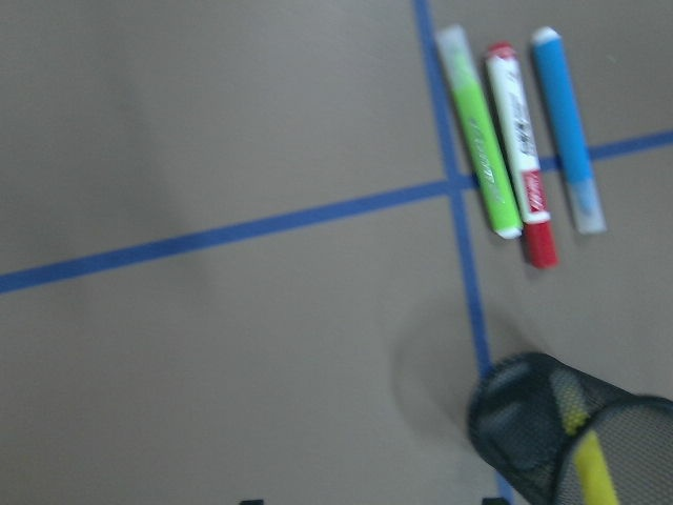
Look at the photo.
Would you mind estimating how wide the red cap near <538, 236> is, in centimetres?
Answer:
approx. 1.6 centimetres
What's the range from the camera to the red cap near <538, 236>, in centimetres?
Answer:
approx. 31.7 centimetres
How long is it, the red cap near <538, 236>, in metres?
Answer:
approx. 0.030 metres
